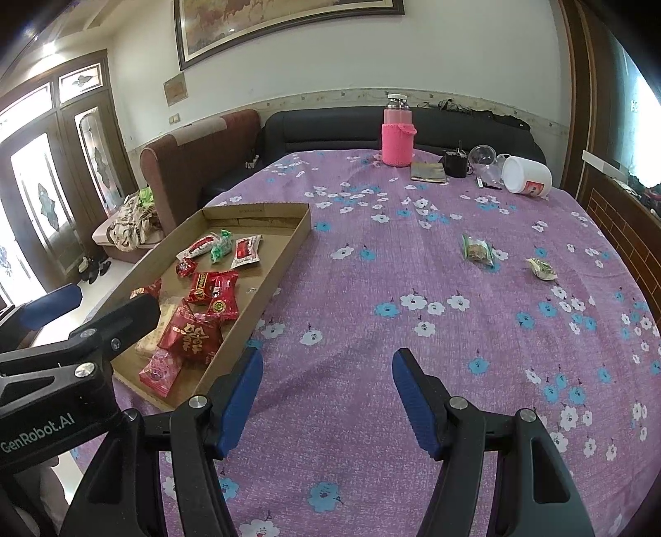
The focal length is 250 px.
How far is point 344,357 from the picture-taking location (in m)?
0.208

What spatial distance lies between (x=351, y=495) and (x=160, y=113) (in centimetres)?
304.6

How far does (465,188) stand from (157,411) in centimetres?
61.9

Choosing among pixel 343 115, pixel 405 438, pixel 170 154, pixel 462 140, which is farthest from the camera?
pixel 343 115

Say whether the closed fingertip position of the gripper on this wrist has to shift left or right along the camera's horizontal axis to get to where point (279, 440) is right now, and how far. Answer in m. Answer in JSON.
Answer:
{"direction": "left", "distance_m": 0.035}

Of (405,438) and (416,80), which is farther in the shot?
(416,80)

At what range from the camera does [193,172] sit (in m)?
1.212

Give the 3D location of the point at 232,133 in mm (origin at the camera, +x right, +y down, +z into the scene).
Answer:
(-625, -1012, 1392)

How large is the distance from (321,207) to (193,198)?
1.230 m

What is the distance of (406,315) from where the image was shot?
23.4 centimetres

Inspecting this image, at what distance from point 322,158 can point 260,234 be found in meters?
0.410

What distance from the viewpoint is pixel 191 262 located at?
303 mm

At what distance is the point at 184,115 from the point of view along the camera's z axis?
1737 millimetres

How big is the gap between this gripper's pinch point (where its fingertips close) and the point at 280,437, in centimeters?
8.7

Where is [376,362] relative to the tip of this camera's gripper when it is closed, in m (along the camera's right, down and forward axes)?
(0.041, 0.028, 0.072)

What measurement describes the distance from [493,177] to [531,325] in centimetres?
43.3

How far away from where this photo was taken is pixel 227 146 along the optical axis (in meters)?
1.390

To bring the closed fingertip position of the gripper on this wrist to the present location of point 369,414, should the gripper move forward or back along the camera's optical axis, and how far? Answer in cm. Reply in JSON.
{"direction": "forward", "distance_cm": 3.9}

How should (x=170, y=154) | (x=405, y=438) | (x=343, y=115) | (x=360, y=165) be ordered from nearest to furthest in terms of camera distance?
(x=405, y=438) < (x=360, y=165) < (x=170, y=154) < (x=343, y=115)

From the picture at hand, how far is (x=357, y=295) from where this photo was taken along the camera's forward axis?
0.260 metres

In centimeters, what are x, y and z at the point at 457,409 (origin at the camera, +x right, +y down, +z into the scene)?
(4.3, 4.1, 6.8)

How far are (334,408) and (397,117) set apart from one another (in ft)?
1.963

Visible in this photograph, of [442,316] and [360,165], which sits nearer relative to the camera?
[442,316]

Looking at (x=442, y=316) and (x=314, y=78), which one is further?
(x=314, y=78)

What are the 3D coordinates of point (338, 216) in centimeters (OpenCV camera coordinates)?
(1.8, -10.7, 38.5)

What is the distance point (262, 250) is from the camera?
33.5 centimetres

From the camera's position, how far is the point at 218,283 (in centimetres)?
26.0
